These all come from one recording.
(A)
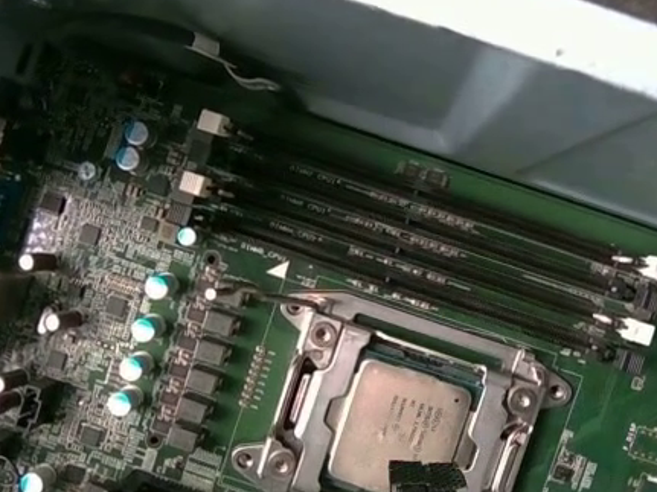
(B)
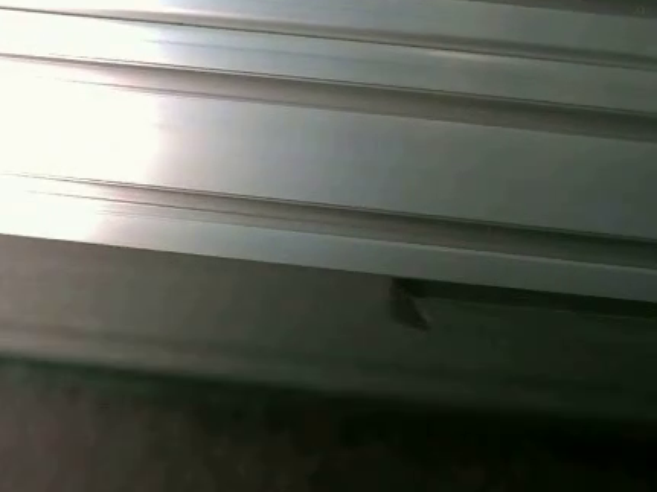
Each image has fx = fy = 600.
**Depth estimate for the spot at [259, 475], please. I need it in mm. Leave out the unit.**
170

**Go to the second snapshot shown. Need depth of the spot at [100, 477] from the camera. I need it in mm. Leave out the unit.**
175

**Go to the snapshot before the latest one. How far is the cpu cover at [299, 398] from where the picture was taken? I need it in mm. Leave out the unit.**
205

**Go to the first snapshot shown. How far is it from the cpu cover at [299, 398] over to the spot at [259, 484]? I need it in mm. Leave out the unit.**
34

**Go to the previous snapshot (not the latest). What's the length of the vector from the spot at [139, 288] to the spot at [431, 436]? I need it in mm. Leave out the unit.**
111

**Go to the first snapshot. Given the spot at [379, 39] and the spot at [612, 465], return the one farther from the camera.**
spot at [612, 465]

